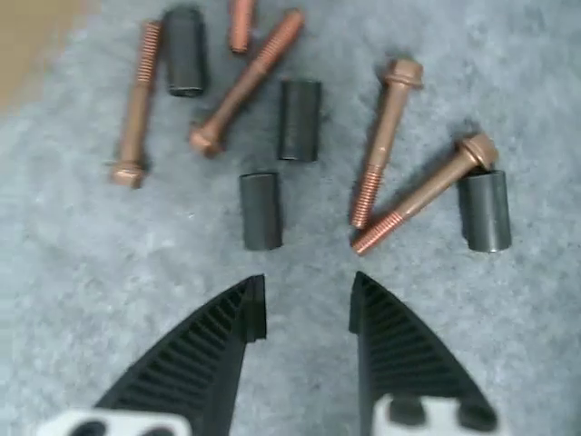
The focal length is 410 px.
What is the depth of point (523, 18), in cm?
18.0
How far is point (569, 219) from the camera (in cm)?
19.0
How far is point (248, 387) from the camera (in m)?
0.211
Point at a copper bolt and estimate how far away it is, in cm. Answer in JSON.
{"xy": [404, 76], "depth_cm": 17.2}
